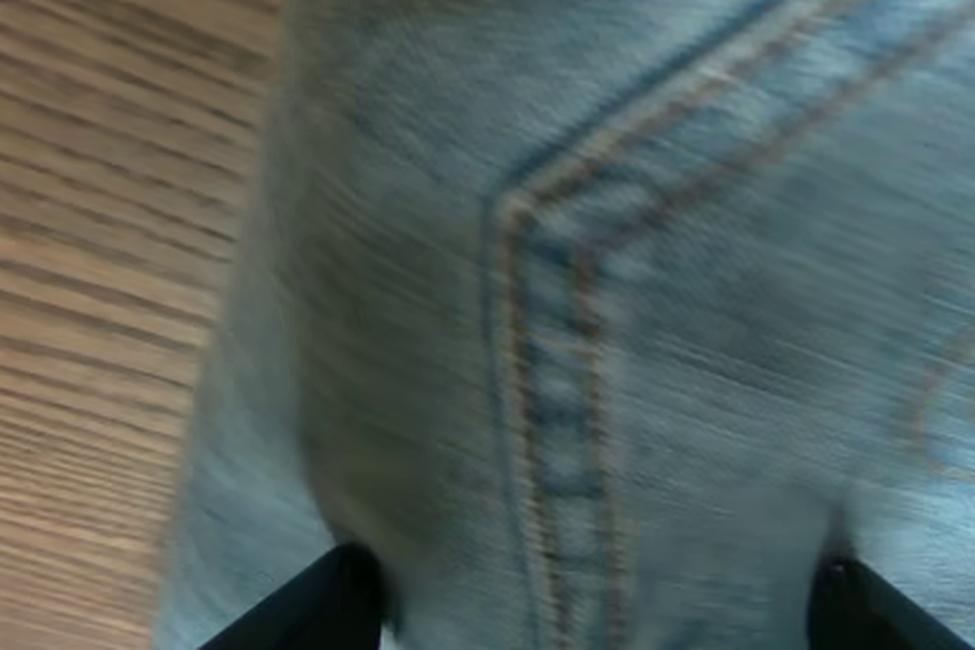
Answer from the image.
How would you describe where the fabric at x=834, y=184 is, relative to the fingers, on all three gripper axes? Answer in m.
Right: 0.030 m, up: 0.040 m, forward: 0.029 m.

